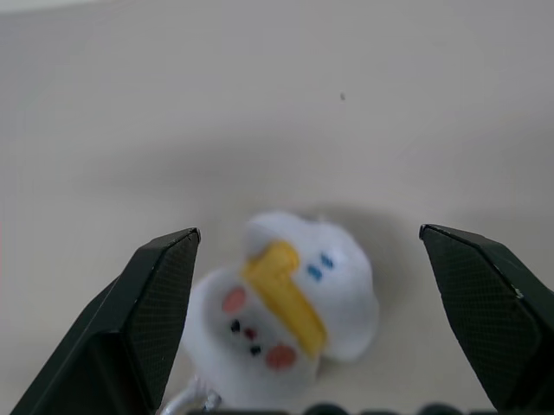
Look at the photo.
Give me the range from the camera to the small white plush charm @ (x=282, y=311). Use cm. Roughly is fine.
That's 12 centimeters.
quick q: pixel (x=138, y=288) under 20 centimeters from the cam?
yep
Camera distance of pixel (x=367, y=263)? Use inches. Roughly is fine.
5 inches.
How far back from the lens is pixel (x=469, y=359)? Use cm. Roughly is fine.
The camera is 8 centimeters from pixel (x=469, y=359).
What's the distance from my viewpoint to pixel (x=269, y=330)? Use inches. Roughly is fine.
I'd estimate 5 inches.
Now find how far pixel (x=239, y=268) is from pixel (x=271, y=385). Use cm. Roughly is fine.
I get 4 centimeters.
